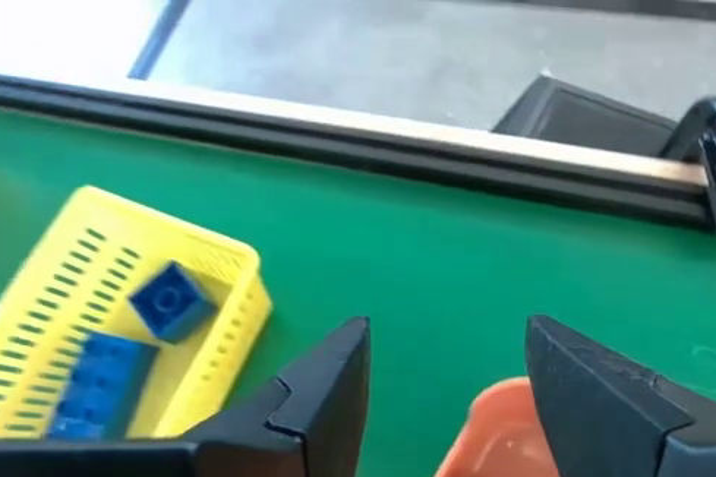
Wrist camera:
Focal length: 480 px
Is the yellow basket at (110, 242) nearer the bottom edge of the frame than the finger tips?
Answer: no
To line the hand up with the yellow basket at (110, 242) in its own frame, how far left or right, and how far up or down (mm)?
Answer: left: 184mm, down: 28mm
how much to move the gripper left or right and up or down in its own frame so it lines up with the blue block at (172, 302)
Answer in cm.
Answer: left: 14.5cm, down: 5.7cm
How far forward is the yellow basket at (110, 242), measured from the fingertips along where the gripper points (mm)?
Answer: 161mm
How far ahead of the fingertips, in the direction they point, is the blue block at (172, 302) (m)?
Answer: 0.143m
